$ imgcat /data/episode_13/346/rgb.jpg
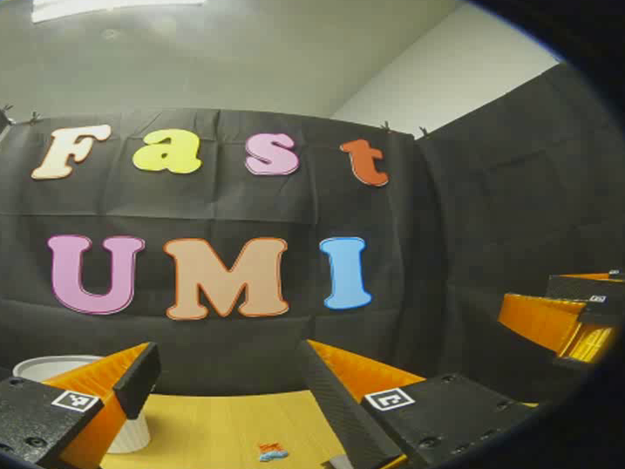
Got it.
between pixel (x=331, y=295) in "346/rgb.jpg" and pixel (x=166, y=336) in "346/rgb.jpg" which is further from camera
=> pixel (x=331, y=295) in "346/rgb.jpg"
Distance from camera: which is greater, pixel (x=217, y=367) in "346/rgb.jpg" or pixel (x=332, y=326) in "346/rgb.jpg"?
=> pixel (x=332, y=326) in "346/rgb.jpg"
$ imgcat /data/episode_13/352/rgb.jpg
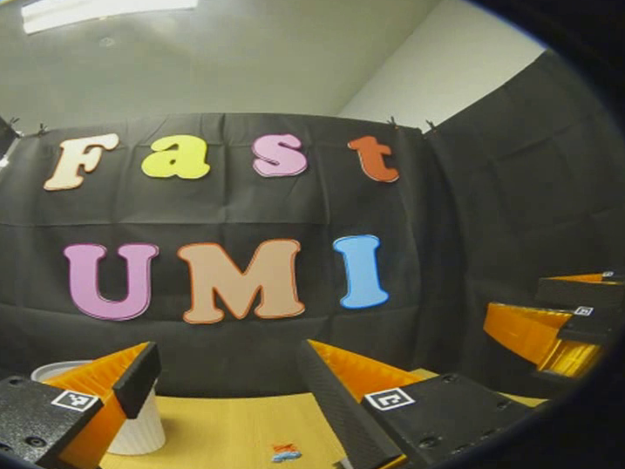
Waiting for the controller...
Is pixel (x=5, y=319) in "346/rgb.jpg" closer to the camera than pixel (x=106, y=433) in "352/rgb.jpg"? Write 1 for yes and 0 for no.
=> 0
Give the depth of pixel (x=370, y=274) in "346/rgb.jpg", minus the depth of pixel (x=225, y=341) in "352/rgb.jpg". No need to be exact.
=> 16 cm
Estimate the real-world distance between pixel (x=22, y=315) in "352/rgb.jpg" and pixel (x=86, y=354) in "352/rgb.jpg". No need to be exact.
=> 22 cm
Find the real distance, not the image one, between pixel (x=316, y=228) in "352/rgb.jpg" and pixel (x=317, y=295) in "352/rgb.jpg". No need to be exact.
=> 17 cm
